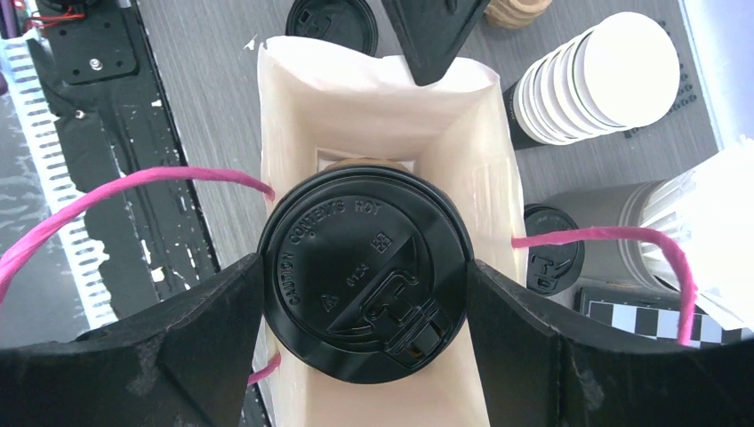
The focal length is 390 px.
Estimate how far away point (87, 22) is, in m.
0.383
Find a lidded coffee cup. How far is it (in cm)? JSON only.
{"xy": [351, 245], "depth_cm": 14.2}
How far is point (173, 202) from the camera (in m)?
0.401
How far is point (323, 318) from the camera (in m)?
0.143
